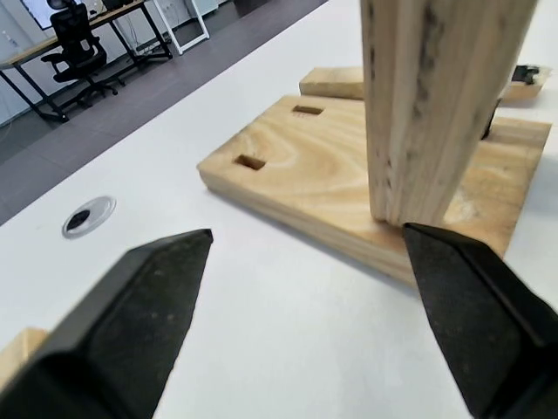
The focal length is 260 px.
At what distance from the camera does the spot at (335,175) appear? Roughly is fine. Reply in plain English. -> 8 in or so.
Range to the spot at (125,239)? Roughly is fine. Reply in plain English. -> 10 in.
does the spot at (124,338) exceed 1 in in distance from the camera
(yes/no) -> Yes.
Work out how far the spot at (311,147) is from the camera's viewpoint. Roughly is fine. Reply in plain English. -> Somewhere near 9 in.
Give me the direct distance from the spot at (335,175) to the spot at (364,315). Roughly is fine. Reply in plain English. -> About 4 in.
